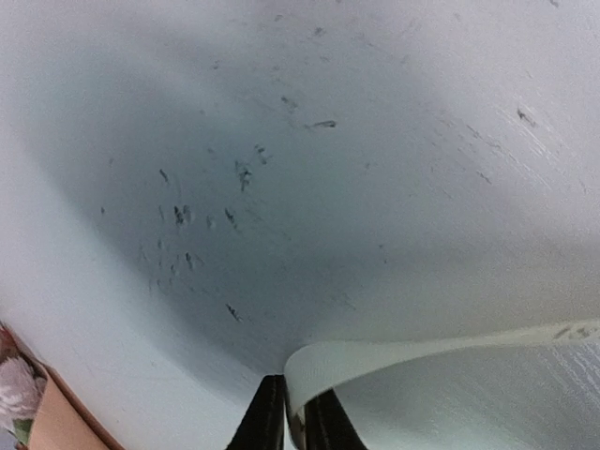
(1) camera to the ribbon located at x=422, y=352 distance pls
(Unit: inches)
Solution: About 3.2 inches.
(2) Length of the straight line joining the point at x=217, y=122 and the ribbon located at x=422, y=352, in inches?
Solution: It's about 3.3 inches.
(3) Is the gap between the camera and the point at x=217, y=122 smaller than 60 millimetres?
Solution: No
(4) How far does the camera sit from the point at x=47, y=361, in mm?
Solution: 180 millimetres, roughly.
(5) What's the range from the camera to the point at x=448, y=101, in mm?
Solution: Somewhere near 61 millimetres.
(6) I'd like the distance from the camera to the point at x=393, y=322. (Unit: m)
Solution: The point at x=393, y=322 sits about 0.081 metres away.
